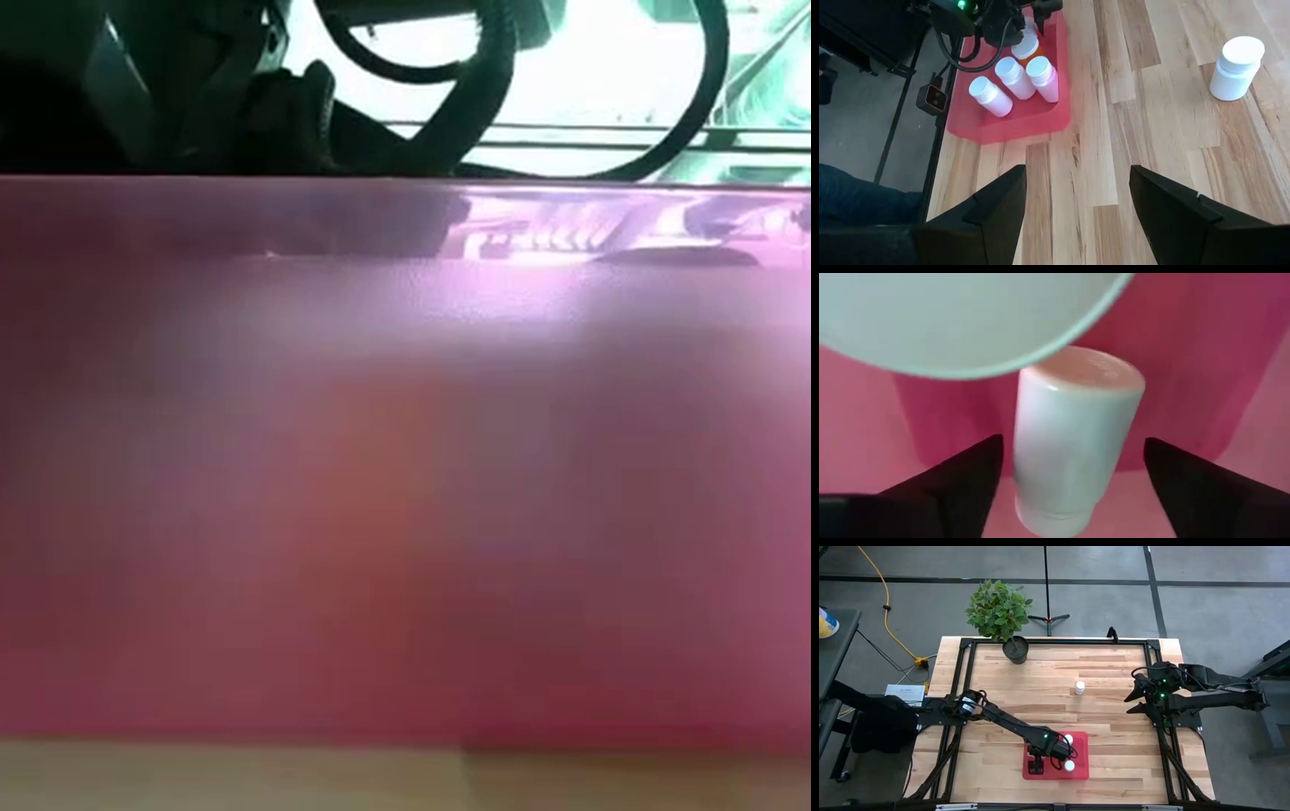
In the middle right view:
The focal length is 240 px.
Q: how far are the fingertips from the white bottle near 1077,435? 3.4 cm, roughly.
